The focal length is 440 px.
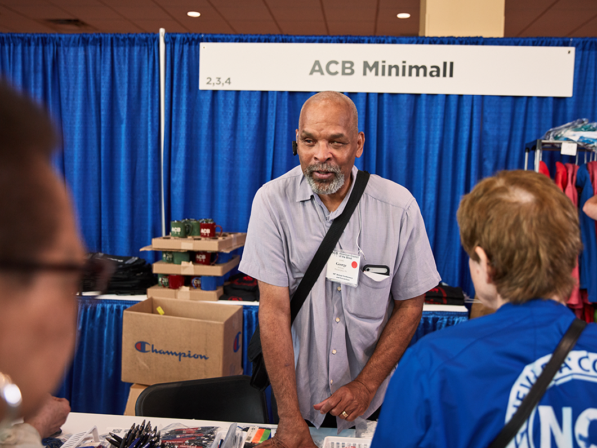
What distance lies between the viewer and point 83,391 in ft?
9.87

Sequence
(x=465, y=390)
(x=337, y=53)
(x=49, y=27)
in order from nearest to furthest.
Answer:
(x=465, y=390), (x=337, y=53), (x=49, y=27)

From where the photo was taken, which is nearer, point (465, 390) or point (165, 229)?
point (465, 390)

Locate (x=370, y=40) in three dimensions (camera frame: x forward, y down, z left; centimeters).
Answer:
(317, -132, -52)

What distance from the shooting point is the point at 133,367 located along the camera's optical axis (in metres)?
2.49

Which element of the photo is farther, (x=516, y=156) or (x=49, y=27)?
(x=49, y=27)

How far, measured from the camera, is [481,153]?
11.0 feet

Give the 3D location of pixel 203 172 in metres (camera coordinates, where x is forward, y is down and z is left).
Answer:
(3.47, -0.41, 0.74)

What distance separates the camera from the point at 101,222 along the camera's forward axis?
3.55m

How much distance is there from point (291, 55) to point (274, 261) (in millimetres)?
2149

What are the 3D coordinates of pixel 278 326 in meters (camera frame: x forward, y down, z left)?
(1.47, 0.34, 0.07)

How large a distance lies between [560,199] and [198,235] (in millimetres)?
2506

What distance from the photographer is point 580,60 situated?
126 inches

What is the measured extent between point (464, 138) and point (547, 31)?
3.28 metres

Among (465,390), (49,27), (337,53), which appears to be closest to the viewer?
(465,390)

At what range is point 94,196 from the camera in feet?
11.6

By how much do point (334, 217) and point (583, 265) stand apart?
216 cm

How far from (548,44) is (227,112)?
237 centimetres

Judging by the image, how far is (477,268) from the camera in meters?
0.88

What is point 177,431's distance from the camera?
4.28 ft

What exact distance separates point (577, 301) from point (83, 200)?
3.64 metres

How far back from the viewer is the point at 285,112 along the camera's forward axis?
3372 millimetres

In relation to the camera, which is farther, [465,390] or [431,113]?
[431,113]
